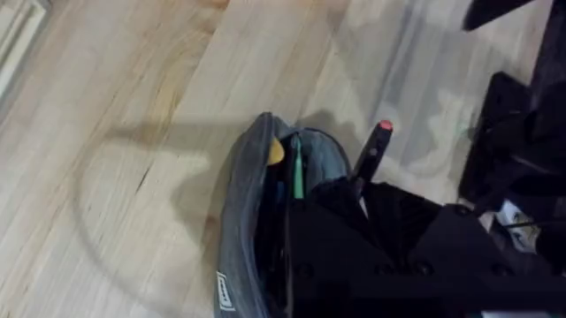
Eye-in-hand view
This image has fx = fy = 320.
**Question:** What's the camera depth reading for the green pen near x=297, y=177? Report lengths in inches. Format: JSON
**Answer:** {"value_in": 13.9}

**Question:** Does the surface at x=302, y=121 lie farther from the camera than the surface at x=252, y=304? Format: JSON
**Answer:** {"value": true}

**Question:** How far does the surface at x=107, y=24 lie from the point of view of this shot? Report lengths in inches. Format: JSON
**Answer:** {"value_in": 13.7}

**Question:** please estimate depth for the surface at x=251, y=55
Report lengths in inches. Format: JSON
**Answer:** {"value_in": 15.2}

